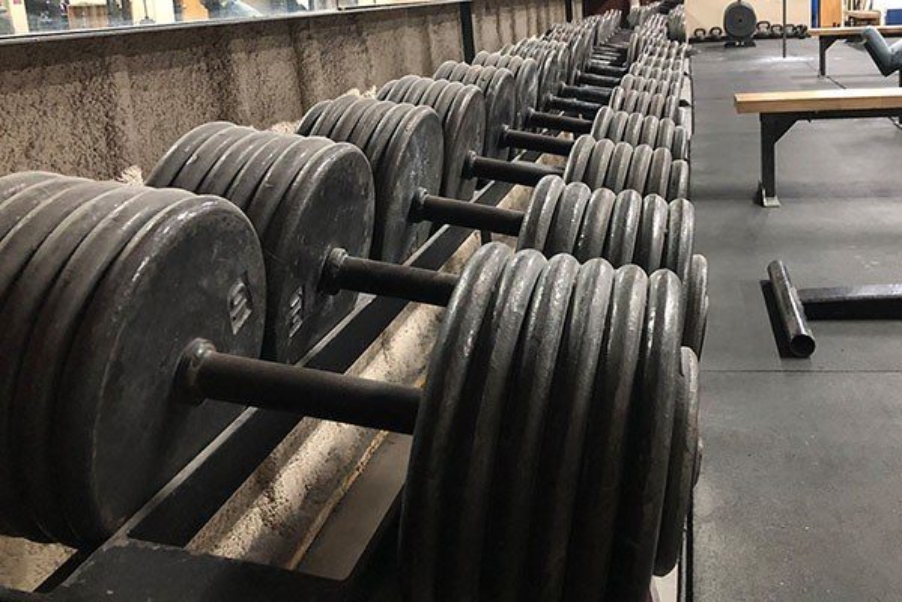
Can you tell whether the metal tube at column 298, row 389 is broader than 0.48 inches?
Yes

The dumbbell at column 355, row 226: how long in inches? Round it.
The span of the dumbbell at column 355, row 226 along its longest direction is 16 inches.

Depth check: which is nearer the camera, the weight plate at column 60, row 342 or the dumbbell at column 355, row 226?
From the camera's viewpoint, the closer of the weight plate at column 60, row 342 and the dumbbell at column 355, row 226 is the weight plate.

Determine the length of the weight plate at column 60, row 342. Measure in inches. Round it.
In the real world, the longest dimension of the weight plate at column 60, row 342 is about 8 inches.

Depth reading at the metal tube at column 298, row 389 in inches? Round it.
From where the picture was taken, the metal tube at column 298, row 389 is about 32 inches away.

